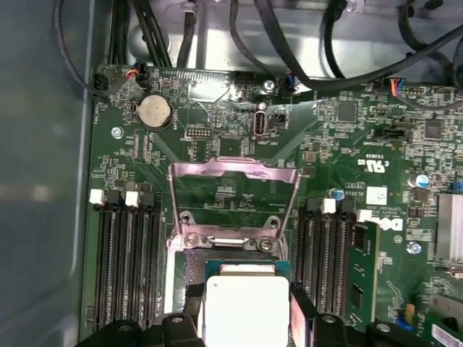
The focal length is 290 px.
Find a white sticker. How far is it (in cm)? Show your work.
Position in the image: (377, 194)
Edges: (376, 186), (376, 204)
Size in the image = 204 - 186 = 18 px
Real size: about 1.2 cm
Distance = focal length * real size / size in the image = 290 * 1.2 / 18 = 19.3 cm
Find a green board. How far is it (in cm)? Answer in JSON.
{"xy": [325, 136], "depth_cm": 18.5}
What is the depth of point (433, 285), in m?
0.185
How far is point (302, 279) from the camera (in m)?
0.181
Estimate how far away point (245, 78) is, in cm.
18.2
